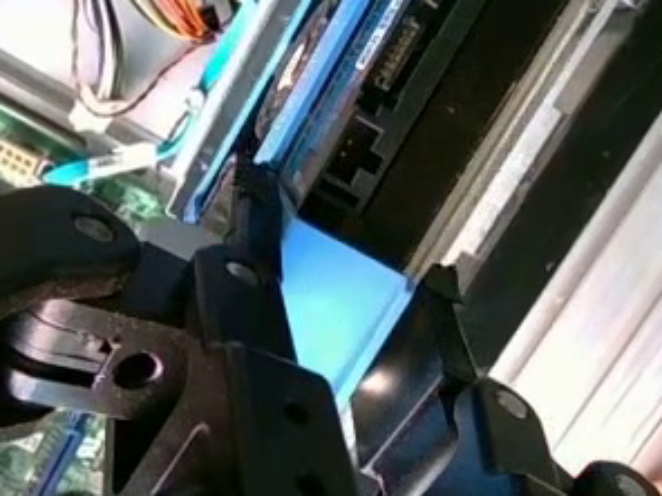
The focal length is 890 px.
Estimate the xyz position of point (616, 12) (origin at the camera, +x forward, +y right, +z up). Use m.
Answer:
(0.241, 0.074, 0.061)

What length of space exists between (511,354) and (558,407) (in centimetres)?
3.9

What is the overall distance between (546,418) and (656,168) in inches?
5.17

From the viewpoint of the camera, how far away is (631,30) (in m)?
0.234

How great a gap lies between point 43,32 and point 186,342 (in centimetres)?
31.2

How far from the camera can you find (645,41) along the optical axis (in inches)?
9.24

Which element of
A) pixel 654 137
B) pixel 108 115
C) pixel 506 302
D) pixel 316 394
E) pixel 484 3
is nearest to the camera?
pixel 316 394

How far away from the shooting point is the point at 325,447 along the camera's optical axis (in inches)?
3.39

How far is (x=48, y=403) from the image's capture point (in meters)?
0.105

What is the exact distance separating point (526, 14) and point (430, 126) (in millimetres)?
24

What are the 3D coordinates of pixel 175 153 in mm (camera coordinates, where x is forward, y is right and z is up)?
(312, -55, 33)

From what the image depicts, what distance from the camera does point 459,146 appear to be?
15.6 cm

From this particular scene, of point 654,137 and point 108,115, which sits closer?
point 108,115

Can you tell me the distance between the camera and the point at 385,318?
153 millimetres

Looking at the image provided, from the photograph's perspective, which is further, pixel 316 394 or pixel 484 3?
pixel 484 3

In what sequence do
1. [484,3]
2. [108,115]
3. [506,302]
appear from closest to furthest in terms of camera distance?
[484,3] < [506,302] < [108,115]

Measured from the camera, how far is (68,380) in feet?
0.345

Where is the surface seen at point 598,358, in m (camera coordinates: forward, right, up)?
(0.441, 0.131, -0.055)

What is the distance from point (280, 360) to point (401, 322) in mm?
58

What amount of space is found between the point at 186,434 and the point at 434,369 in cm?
5.2

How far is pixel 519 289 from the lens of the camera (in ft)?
0.803

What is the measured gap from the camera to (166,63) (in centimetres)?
38.6
